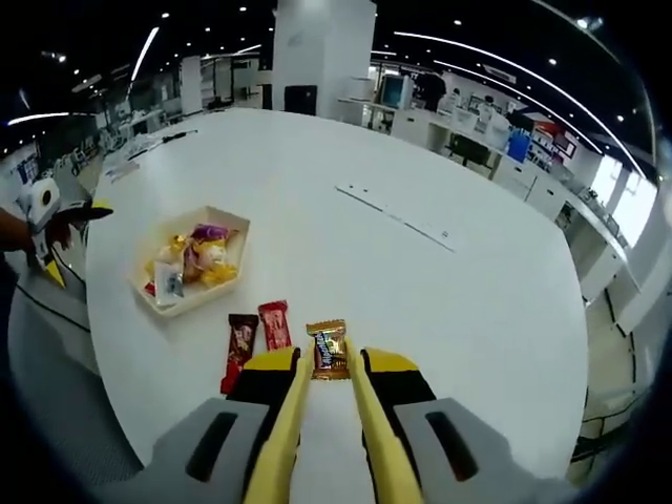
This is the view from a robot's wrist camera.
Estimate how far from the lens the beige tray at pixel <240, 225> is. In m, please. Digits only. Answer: 0.337
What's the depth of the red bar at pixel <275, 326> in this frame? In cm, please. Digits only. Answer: 23.7
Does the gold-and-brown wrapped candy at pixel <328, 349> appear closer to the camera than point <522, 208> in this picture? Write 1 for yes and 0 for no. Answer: 1
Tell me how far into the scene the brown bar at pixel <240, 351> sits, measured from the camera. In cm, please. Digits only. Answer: 21.0
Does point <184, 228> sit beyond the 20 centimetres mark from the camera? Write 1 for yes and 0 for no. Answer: 1
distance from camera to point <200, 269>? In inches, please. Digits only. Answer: 10.5
